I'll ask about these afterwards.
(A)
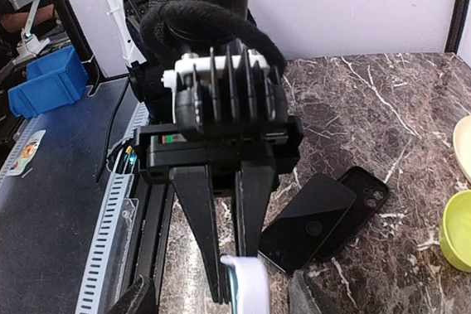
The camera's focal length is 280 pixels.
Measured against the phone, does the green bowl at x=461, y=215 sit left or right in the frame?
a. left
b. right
b
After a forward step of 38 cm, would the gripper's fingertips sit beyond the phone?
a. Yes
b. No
a
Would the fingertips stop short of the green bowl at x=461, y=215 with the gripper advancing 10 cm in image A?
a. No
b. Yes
b
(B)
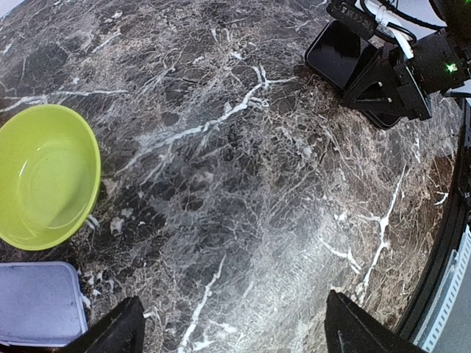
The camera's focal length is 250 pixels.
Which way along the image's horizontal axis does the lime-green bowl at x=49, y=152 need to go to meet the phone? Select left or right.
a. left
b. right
b
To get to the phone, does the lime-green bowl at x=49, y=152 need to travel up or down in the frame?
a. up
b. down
a
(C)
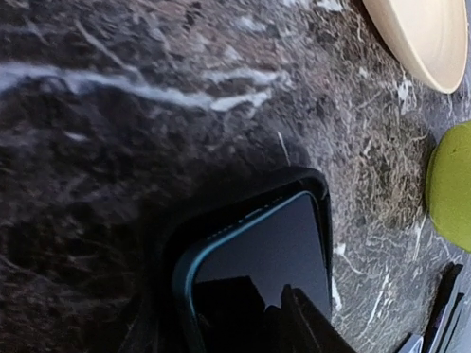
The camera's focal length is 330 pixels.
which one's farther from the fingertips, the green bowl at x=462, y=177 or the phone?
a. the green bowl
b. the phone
a
